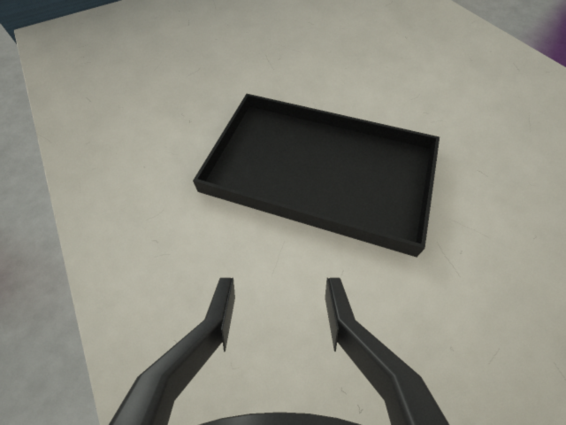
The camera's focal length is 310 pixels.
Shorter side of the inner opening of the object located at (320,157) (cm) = 13.8
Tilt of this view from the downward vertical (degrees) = 31
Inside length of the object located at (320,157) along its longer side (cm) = 23.1
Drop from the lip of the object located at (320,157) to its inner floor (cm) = 1.7
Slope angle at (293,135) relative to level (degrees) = 0
